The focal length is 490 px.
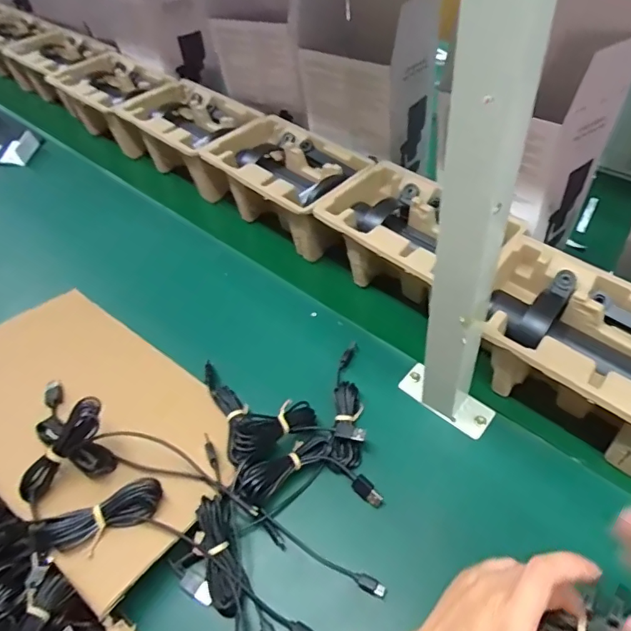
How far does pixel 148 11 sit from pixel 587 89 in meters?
0.761

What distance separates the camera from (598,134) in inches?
19.67

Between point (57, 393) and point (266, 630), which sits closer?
point (266, 630)

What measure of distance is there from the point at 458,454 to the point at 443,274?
25.7 centimetres

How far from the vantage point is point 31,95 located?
110.0 cm

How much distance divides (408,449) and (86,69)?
3.002 feet

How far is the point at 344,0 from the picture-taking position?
647 mm

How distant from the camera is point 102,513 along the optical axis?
0.452 meters

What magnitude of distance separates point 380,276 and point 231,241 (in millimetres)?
325

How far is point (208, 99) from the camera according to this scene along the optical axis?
82.0 cm

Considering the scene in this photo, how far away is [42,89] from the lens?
3.492 ft

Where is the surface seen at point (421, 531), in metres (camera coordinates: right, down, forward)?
(0.119, 0.231, 0.552)

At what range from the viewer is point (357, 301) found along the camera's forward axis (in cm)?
66.7

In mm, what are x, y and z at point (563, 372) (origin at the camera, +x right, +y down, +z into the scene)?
(225, 50, 429)

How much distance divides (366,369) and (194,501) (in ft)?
0.714

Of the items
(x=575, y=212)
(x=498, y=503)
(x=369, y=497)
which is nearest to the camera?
(x=369, y=497)

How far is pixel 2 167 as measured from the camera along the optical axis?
3.093ft

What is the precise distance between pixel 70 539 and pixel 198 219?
536 millimetres

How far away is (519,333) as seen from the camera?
480 mm

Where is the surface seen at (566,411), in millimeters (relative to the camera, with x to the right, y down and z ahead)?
(268, 100, 509)

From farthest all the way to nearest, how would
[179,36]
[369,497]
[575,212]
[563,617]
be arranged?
[179,36] → [575,212] → [369,497] → [563,617]

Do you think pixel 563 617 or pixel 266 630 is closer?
pixel 563 617

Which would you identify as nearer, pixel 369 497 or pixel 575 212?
pixel 369 497
